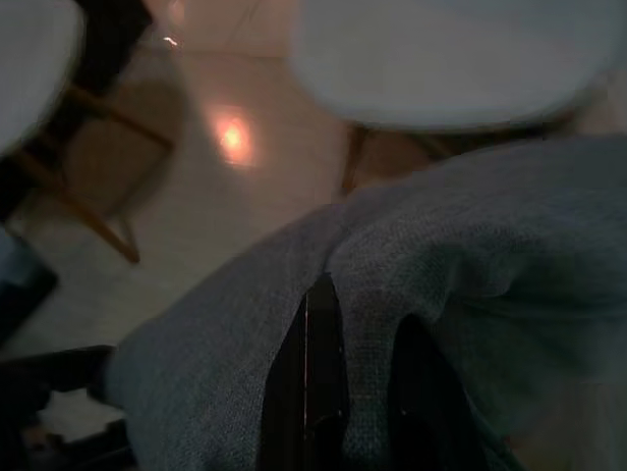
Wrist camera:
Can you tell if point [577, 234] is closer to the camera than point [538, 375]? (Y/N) Y
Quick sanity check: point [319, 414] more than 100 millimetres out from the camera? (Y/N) N
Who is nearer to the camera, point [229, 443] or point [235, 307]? Point [229, 443]
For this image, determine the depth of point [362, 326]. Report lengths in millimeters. 77 millimetres
